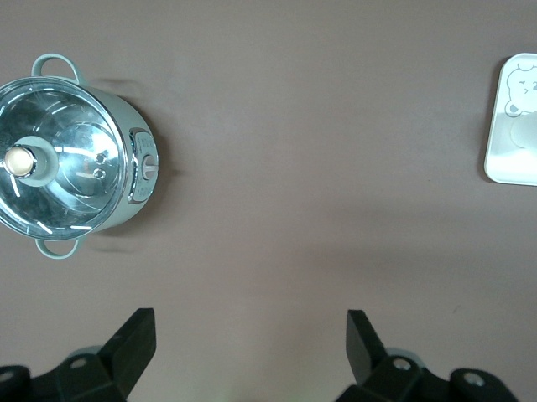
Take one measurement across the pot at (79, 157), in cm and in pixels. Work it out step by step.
True size ≈ 25.5 cm
Opposite edges: (10, 227), (112, 95)
Apparent size = √((112 − 10)² + (227 − 95)²) = 167 px
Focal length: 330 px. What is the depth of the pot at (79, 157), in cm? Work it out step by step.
Distance from the camera = focal length × true size ÷ apparent size = 330 × 25.5 ÷ 167 = 50.4 cm
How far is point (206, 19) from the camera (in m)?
0.568
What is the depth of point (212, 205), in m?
0.613
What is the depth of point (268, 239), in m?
0.618
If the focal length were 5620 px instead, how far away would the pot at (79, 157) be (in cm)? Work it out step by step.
Distance from the camera = focal length × true size ÷ apparent size = 5620 × 25.5 ÷ 167 = 858.1 cm
